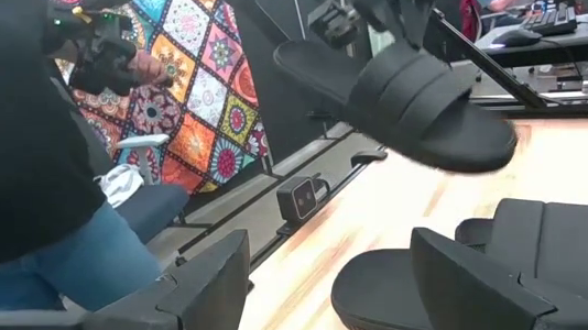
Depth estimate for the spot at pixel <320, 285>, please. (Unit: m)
around 0.343 m
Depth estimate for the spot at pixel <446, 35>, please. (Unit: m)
around 0.698 m
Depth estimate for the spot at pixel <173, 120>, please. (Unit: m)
around 2.297 m
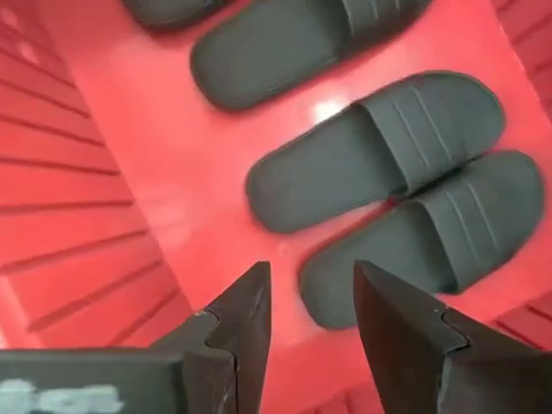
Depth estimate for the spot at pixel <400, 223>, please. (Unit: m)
around 0.328 m
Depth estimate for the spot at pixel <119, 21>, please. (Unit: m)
around 0.372 m
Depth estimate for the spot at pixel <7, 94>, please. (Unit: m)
around 0.258 m
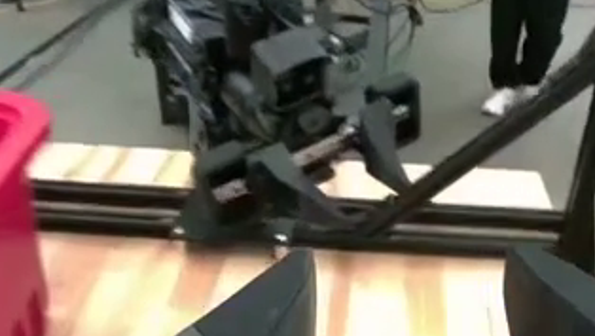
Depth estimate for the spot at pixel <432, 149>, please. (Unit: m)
around 2.530 m
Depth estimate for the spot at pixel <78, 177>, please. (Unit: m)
around 0.789 m
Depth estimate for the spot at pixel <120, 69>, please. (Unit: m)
around 3.301 m
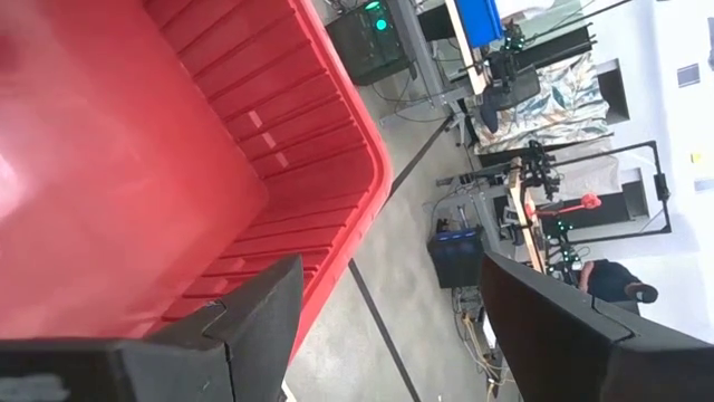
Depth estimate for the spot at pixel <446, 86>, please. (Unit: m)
around 2.816 m
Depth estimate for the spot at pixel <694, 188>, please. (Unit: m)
around 4.076 m
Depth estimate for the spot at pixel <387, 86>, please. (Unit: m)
around 3.125 m
